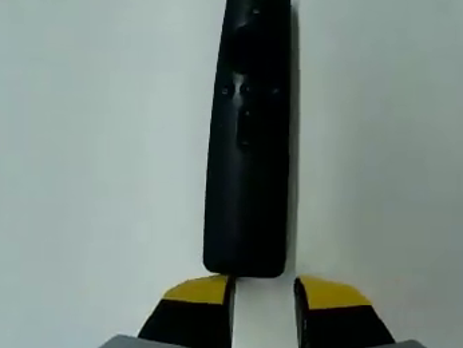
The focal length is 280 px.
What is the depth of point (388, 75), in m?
0.14
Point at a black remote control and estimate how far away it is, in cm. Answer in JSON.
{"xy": [250, 133], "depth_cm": 12.5}
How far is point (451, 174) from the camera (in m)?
0.13
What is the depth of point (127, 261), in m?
0.13
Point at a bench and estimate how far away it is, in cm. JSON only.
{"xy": [66, 127], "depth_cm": 14.8}
